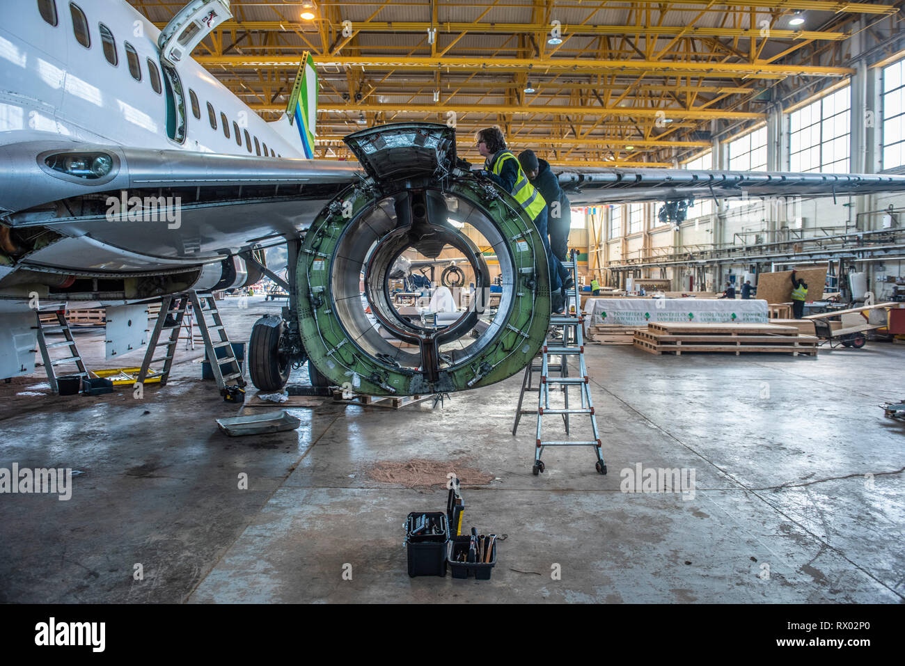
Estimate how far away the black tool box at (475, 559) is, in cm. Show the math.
Opposite edges: (448, 556), (496, 556)
Actual span parallel to the image plane ≈ 23.4 cm
Span in pixels = 496 - 448 = 48 px
Focal length ≈ 540 px
Distance from the camera = focal length × actual span / span in pixels = 540 × 23.4 / 48 = 263.2 cm
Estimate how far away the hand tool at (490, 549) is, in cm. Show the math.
Opposite edges: (491, 534), (488, 564)
Actual span parallel to the image plane ≈ 15.1 cm
Span in pixels = √((491 - 488)² + (564 - 534)²) = 30 px
Distance from the camera = focal length × actual span / span in pixels = 540 × 15.1 / 30 = 271.8 cm
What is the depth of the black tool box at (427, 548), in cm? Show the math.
Opposite edges: (427, 512), (427, 576)
Actual span parallel to the image plane ≈ 31.3 cm
Span in pixels = 576 - 512 = 64 px
Distance from the camera = focal length × actual span / span in pixels = 540 × 31.3 / 64 = 264.1 cm
